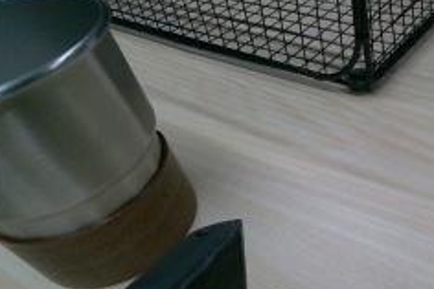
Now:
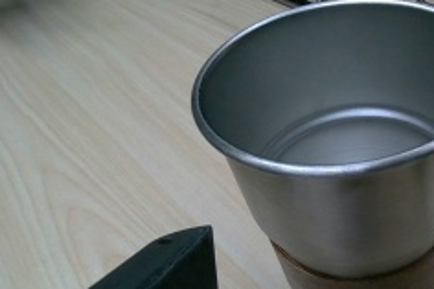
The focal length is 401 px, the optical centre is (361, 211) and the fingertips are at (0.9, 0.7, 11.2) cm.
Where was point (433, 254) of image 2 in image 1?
[146, 192]
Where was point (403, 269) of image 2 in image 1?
[116, 212]
